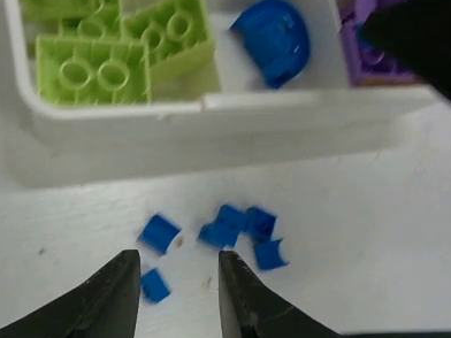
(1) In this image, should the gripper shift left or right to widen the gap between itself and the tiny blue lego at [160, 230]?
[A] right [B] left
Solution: A
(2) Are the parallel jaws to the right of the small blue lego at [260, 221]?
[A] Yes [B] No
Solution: B
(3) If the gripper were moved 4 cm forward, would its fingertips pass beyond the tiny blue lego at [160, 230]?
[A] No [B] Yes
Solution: A
